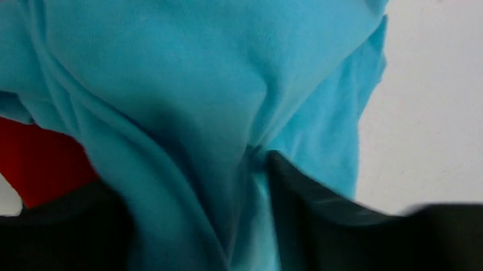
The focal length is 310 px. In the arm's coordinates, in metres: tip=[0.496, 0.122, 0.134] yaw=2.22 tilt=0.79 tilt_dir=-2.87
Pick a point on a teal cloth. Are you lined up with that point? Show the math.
Teal cloth: pixel (189, 51)
Going straight down, the gripper lands at: (212, 156)
Offset right in the picture: about -0.018 m
Offset up in the picture: about 0.046 m
Picture right, in the arm's axes = (cos(yaw), sin(yaw)) = (cos(2.22), sin(2.22)) = (-0.605, 0.797)
Picture up, in the arm's axes = (-sin(yaw), cos(yaw)) = (-0.797, -0.605)
Move = offset right * picture right + offset up * picture up = -0.018 * (-0.605, 0.797) + 0.046 * (-0.797, -0.605) = (-0.026, -0.042) m
Target = tip + move = (0.496, 0.122) + (-0.026, -0.042) = (0.470, 0.080) m
Distance to move = sqrt((-0.026)^2 + (-0.042)^2) = 0.049 m
Lined up (within 0.02 m)? 0.049 >= 0.02, so no
